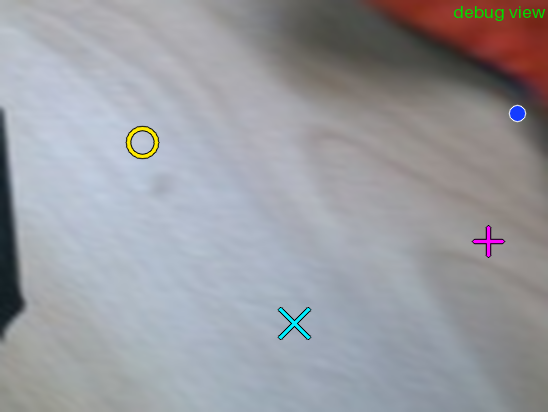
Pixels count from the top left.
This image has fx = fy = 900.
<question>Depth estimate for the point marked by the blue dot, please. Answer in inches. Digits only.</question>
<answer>6.1</answer>
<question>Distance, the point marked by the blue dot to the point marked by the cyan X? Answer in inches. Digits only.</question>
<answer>2.1</answer>
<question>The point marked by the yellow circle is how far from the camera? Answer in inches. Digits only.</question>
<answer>6.0</answer>
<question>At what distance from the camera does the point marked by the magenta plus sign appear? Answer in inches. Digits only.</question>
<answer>5.7</answer>
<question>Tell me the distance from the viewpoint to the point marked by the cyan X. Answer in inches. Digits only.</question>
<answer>5.5</answer>
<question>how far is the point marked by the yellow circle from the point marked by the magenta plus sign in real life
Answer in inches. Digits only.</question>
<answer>2.3</answer>
